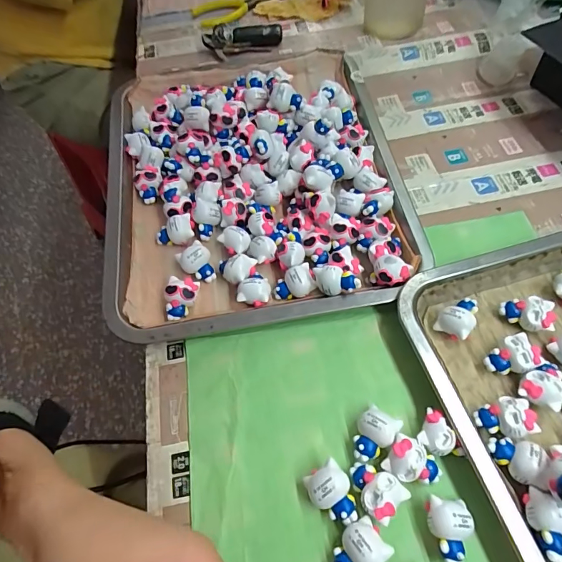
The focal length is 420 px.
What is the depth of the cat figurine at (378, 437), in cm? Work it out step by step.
Edges: (385, 412), (358, 460)
Actual span ~ 3.6 cm
Span in the image = sqrt((385 - 358)**2 + (460 - 412)**2) = 55 px
Depth = focal length * actual span / span in the image = 420 * 3.6 / 55 = 27.5 cm
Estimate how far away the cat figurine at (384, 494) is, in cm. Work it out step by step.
Edges: (349, 469), (396, 510)
Actual span ~ 3.8 cm
Span in the image = sqrt((396 - 349)**2 + (510 - 469)**2) = 62 px
Depth = focal length * actual span / span in the image = 420 * 3.8 / 62 = 25.7 cm
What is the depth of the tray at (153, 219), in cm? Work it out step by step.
Edges: (118, 337), (399, 288)
Actual span ~ 26.4 cm
Span in the image = sqrt((399 - 118)**2 + (337 - 288)**2) = 285 px
Depth = focal length * actual span / span in the image = 420 * 26.4 / 285 = 38.9 cm
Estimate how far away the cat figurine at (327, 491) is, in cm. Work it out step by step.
Edges: (315, 470), (354, 521)
Actual span ~ 3.9 cm
Span in the image = sqrt((354 - 315)**2 + (521 - 470)**2) = 64 px
Depth = focal length * actual span / span in the image = 420 * 3.9 / 64 = 25.6 cm
